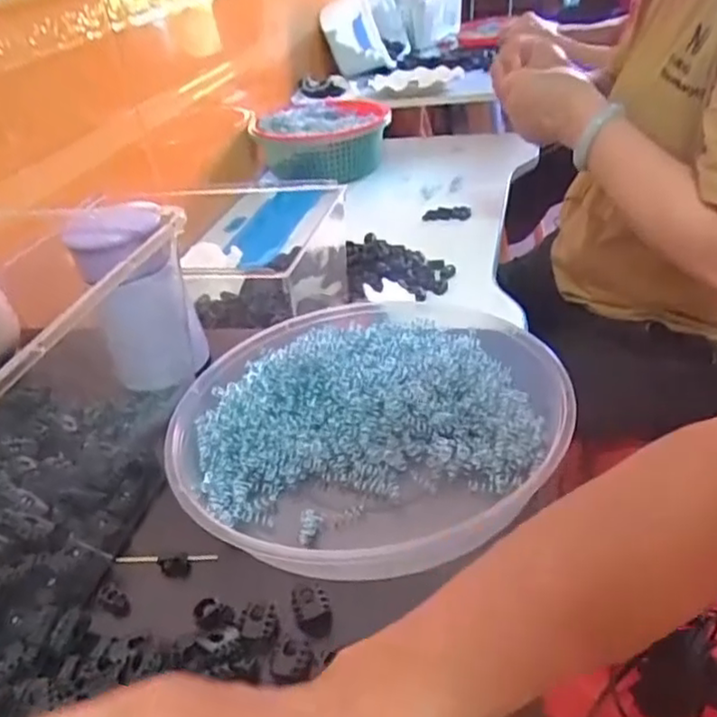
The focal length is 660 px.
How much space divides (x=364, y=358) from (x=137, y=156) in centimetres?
65.6

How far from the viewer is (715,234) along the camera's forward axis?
577mm

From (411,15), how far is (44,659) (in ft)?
6.277

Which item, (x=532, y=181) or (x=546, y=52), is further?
(x=532, y=181)

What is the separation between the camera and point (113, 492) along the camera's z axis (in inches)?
15.59

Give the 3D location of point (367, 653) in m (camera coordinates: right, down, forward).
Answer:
(0.003, 0.106, 0.240)

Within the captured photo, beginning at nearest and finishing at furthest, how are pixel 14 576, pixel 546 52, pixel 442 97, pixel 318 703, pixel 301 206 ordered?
pixel 318 703, pixel 14 576, pixel 546 52, pixel 301 206, pixel 442 97

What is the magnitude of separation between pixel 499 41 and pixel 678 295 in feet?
3.687

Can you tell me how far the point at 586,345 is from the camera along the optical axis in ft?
2.429

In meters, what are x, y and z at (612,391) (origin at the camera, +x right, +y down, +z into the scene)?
(0.296, 0.038, 0.773)

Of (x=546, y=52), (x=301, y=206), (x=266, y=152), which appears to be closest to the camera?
(x=546, y=52)

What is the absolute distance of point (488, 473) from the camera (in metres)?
0.376

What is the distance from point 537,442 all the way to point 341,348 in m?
0.148

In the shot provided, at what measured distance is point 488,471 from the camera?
14.81 inches

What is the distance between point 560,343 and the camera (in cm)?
75.0

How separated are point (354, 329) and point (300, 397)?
0.226 feet

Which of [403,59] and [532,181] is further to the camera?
[403,59]

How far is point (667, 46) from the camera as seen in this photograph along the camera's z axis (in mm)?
716

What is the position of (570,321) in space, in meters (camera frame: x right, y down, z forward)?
(0.240, -0.042, 0.753)

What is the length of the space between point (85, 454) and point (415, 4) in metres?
1.831

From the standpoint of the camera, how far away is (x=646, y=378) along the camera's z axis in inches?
29.62

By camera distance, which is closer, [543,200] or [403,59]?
[543,200]

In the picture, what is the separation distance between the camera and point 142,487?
40.1 cm
